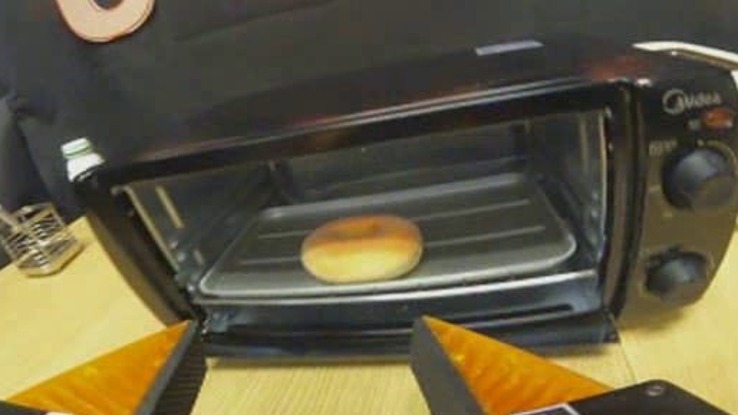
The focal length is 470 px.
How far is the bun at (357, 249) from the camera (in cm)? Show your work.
Physical size: about 7.4 cm
Edge pixels: (301, 254), (424, 245)
Apparent size = sqrt((424 - 301)^2 + (254 - 245)^2) = 123 px
Depth = focal length * physical size / apparent size = 470 * 7.4 / 123 = 28.3 cm
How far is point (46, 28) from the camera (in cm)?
102.5
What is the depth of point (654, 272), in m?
0.197
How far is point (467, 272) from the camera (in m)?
0.247
